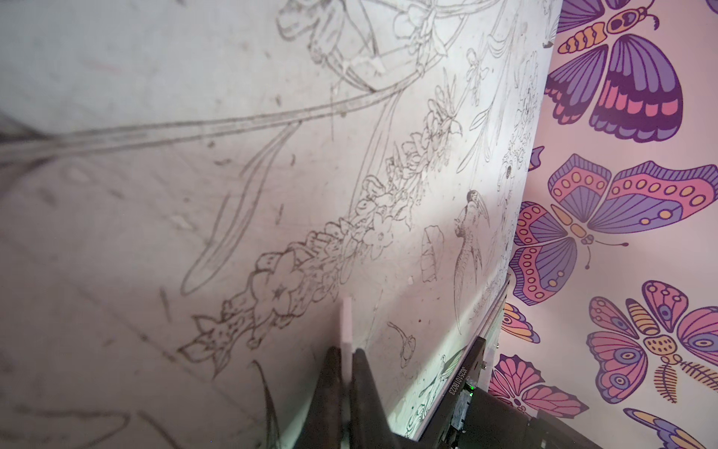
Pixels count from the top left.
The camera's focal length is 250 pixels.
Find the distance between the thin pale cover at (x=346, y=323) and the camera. I'd say 9.4 cm.
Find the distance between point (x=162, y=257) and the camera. I'd say 5.0 cm.
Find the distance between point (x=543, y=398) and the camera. I'd say 49.8 cm.
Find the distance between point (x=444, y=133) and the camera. I'd say 14.1 cm.
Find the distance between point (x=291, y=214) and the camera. I'd say 7.2 cm.
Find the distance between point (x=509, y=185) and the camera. I'd say 32.3 cm.
